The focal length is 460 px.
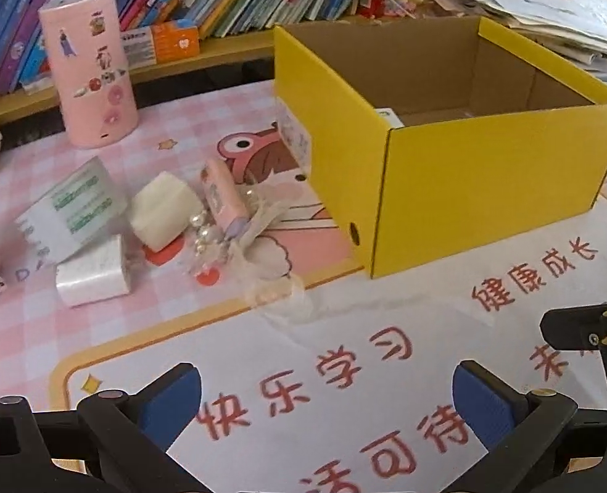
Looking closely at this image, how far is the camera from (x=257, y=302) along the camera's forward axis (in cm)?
30.7

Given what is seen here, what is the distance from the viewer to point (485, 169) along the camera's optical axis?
0.926 ft

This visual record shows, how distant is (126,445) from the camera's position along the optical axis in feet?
0.245

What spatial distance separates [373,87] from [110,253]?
308mm

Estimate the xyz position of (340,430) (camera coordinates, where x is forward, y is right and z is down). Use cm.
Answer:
(23.9, 1.9, 10.1)

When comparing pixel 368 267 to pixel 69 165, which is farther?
pixel 69 165

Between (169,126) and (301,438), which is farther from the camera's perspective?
(169,126)

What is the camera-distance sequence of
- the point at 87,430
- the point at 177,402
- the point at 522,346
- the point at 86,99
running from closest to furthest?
the point at 87,430 < the point at 177,402 < the point at 522,346 < the point at 86,99

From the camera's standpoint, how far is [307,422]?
0.243 m

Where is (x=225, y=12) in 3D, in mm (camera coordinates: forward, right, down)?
(577, -112, -325)

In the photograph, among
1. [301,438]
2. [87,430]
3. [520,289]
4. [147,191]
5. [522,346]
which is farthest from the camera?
[147,191]

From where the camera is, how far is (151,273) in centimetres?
32.7

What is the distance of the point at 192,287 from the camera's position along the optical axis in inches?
12.49

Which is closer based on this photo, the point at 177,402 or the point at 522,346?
the point at 177,402

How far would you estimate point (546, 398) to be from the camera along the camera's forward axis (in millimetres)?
90

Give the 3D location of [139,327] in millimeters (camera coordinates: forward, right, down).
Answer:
(292, -110, 53)

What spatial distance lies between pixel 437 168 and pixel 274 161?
0.645 ft

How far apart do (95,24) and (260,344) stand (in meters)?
0.344

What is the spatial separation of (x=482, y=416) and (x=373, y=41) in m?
0.397

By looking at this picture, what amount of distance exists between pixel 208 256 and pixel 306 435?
0.154 metres

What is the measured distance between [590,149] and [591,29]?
1.057 feet

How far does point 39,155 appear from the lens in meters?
0.462

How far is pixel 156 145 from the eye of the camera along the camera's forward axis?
46.0 centimetres
